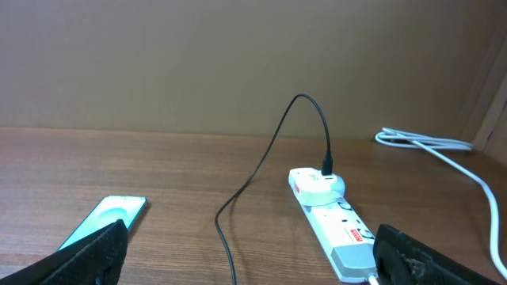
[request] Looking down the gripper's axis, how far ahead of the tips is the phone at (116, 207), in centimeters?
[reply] 22.6cm
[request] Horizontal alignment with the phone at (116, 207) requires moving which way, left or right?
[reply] left
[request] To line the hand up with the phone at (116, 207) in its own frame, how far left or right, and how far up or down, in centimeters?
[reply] 19.7cm to the left, 17.0cm down
